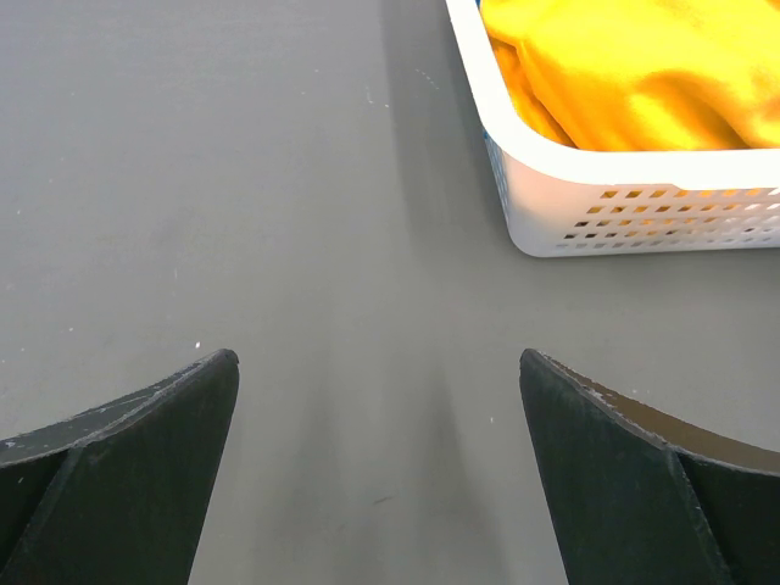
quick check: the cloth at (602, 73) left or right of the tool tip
right
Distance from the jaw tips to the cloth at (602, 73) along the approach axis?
10.7 cm
